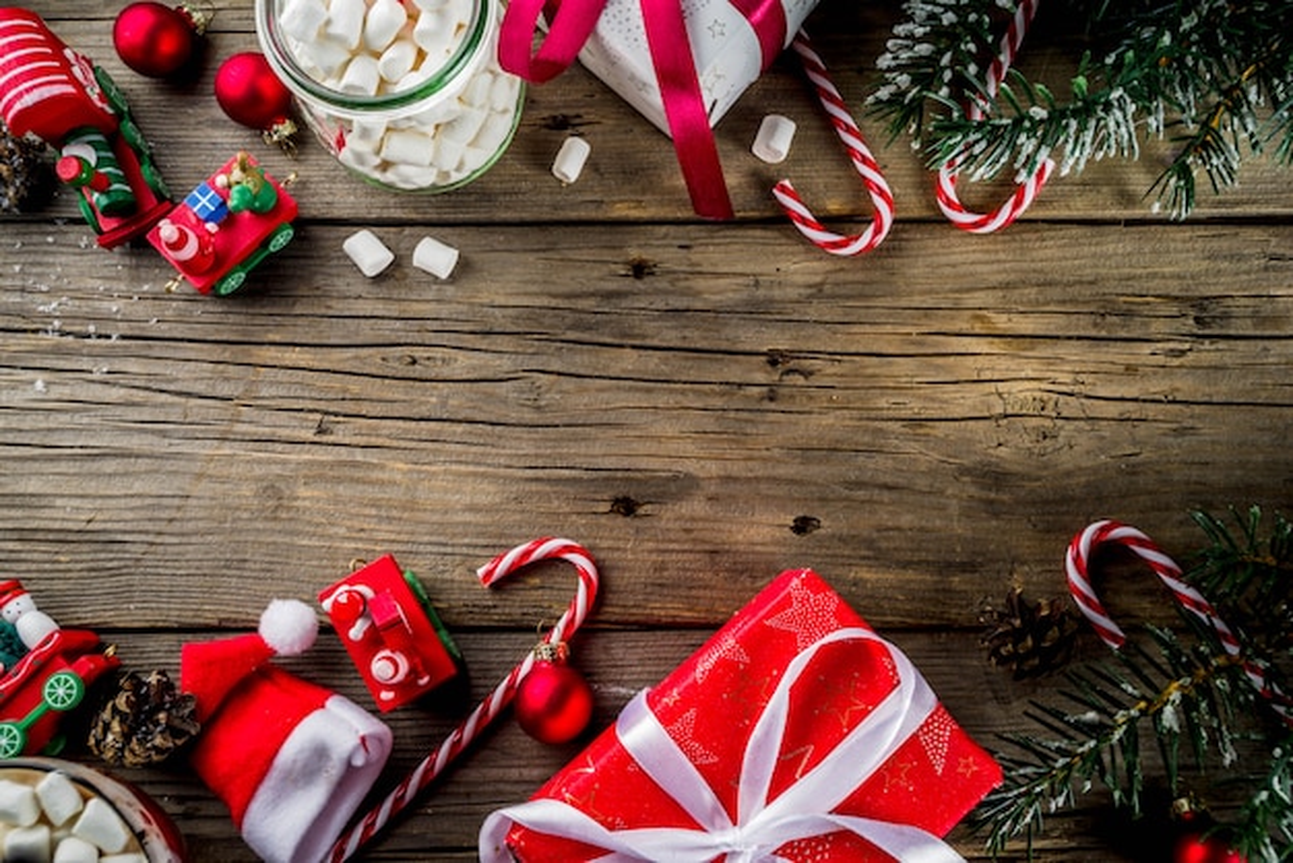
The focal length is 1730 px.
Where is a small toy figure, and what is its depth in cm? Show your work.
Pixel: (391, 632)
Endpoints: (354, 572), (426, 692)
Size in the image = √((426 - 354)² + (692 - 572)²) = 140 px
Physical size ≈ 6.0 cm
Depth = focal length × physical size / size in the image = 1730 × 6.0 / 140 = 74.1 cm
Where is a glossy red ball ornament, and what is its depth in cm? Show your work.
Pixel: (554, 702)
Endpoints: (548, 659), (556, 742)
Size in the image = √((556 - 548)² + (742 - 659)²) = 83 px
Physical size ≈ 3.5 cm
Depth = focal length × physical size / size in the image = 1730 × 3.5 / 83 = 73.0 cm
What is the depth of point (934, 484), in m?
0.78
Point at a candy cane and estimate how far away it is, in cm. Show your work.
Pixel: (858, 164)
Endpoints: (806, 34), (854, 254)
Size in the image = √((854 - 806)² + (254 - 34)²) = 225 px
Physical size ≈ 10.2 cm
Depth = focal length × physical size / size in the image = 1730 × 10.2 / 225 = 78.4 cm
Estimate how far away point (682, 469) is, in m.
0.79
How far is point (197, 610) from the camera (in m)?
0.78
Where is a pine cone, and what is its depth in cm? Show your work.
Pixel: (143, 721)
Endpoints: (91, 750), (193, 696)
Size in the image = √((193 - 91)² + (750 - 696)²) = 115 px
Physical size ≈ 4.8 cm
Depth = focal length × physical size / size in the image = 1730 × 4.8 / 115 = 72.2 cm
